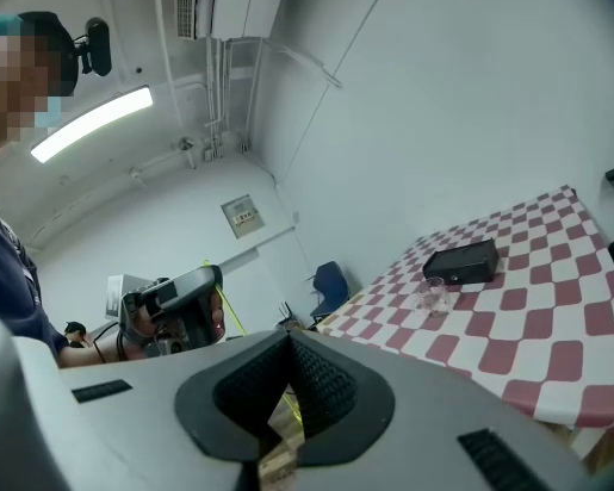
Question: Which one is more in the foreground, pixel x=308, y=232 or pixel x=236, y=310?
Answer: pixel x=236, y=310

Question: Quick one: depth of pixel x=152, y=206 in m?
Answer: 1.98m

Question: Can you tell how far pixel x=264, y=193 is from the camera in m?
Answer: 2.68m

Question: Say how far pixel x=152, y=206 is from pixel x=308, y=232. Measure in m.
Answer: 2.33m

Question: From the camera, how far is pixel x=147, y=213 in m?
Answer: 1.94m

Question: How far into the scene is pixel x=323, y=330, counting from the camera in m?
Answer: 0.78m

